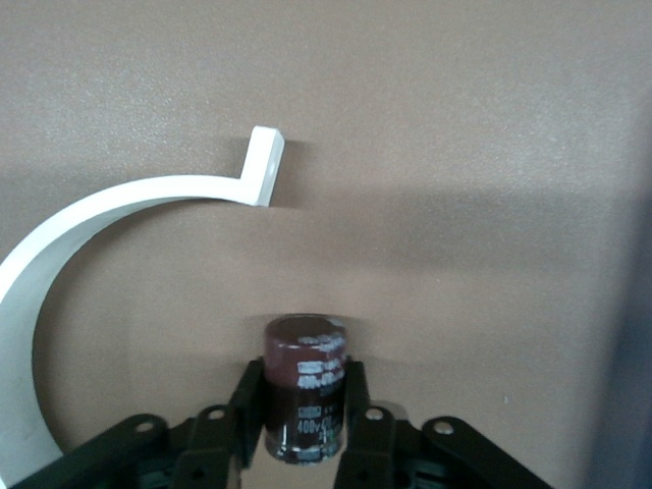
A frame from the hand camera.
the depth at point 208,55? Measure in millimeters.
141 mm
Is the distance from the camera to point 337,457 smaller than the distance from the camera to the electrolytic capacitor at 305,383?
no
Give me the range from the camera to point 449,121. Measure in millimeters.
146 mm
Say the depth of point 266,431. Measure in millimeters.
144 mm
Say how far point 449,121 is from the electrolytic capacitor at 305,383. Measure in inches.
4.2 in
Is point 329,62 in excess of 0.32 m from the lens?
no
